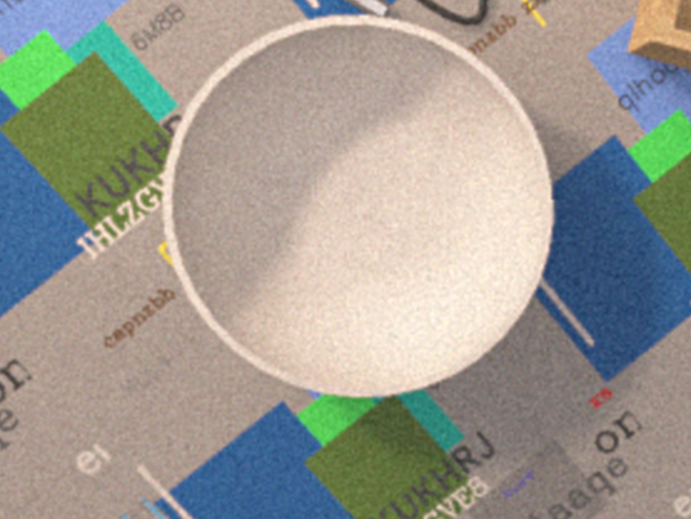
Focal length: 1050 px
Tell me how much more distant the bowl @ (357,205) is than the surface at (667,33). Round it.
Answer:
Depth-wise, the bowl @ (357,205) exceeds the surface at (667,33) by 3 inches.
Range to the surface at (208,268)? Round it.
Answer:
The surface at (208,268) sits 16 inches from the camera.
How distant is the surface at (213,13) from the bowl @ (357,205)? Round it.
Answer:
The straight-line distance between the bowl @ (357,205) and the surface at (213,13) is 4 inches.
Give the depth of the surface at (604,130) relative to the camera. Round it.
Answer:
The estimated depth of the surface at (604,130) from the camera is 16 inches.
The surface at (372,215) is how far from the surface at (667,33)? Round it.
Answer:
The distance of the surface at (667,33) from the surface at (372,215) is about 5 inches.
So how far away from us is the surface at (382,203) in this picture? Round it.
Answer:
The scene depth at the surface at (382,203) is 17 inches.
